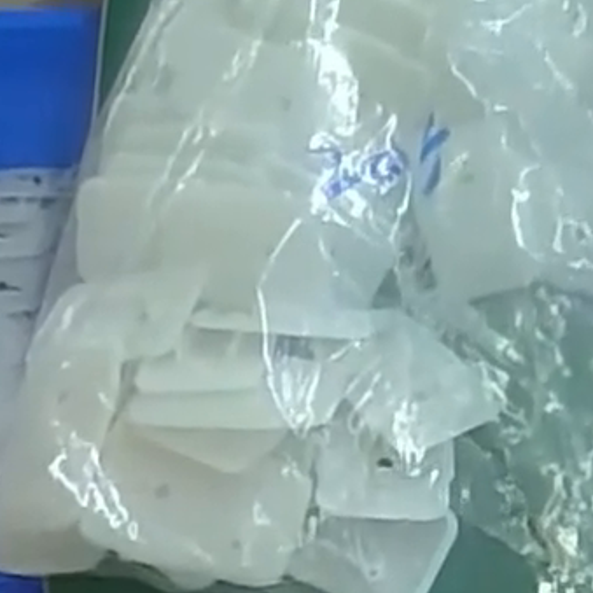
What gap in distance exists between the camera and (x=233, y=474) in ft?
1.23

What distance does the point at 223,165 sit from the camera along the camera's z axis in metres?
0.44

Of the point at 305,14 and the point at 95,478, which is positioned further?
the point at 305,14

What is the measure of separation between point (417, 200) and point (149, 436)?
121mm

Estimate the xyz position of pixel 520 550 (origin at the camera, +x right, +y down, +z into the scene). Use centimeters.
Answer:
(7.1, 8.1, 37.0)

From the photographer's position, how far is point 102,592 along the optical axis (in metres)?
0.39

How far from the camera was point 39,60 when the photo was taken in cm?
77.7

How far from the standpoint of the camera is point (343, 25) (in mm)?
450

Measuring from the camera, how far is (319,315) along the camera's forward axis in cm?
39.9

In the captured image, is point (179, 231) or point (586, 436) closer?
point (586, 436)

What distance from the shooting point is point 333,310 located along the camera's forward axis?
402 millimetres

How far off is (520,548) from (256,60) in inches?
8.19

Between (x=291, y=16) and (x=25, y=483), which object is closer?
(x=25, y=483)

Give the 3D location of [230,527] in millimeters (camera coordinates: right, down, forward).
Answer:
(-21, 73, 371)

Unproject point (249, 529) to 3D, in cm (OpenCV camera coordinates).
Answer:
(-1.5, 7.3, 36.7)

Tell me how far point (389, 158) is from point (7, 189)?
474 millimetres

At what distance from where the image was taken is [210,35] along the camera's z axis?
0.47 metres

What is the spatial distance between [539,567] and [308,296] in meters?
0.12

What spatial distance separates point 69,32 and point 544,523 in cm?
49.9

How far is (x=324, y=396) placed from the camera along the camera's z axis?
0.37m

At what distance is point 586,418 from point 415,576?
3.22 inches
